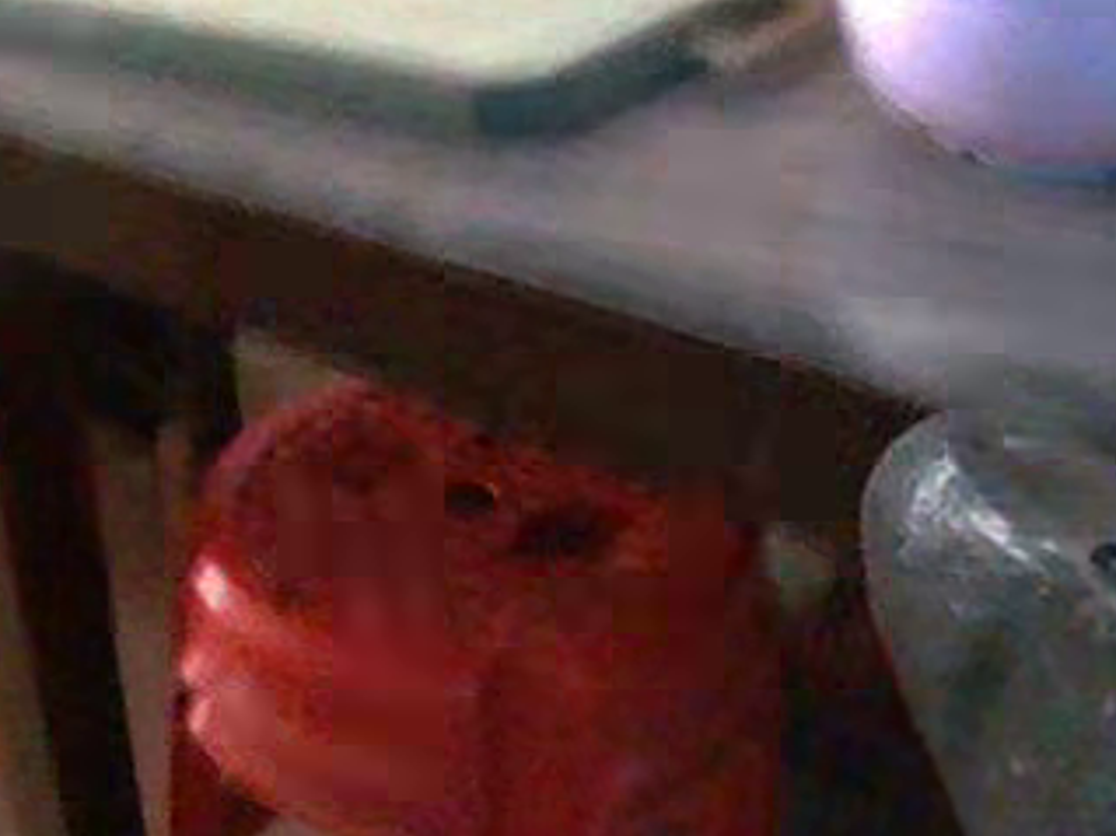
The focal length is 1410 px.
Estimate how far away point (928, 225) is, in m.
0.39
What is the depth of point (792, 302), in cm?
35.4
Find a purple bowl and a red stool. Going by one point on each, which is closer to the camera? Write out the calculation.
Purple bowl: at (1068, 33), depth ~ 36.7 cm
Red stool: at (477, 662), depth ~ 60.1 cm
Compare the depths: 36.7 < 60.1
Closer: purple bowl
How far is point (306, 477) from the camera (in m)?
0.73
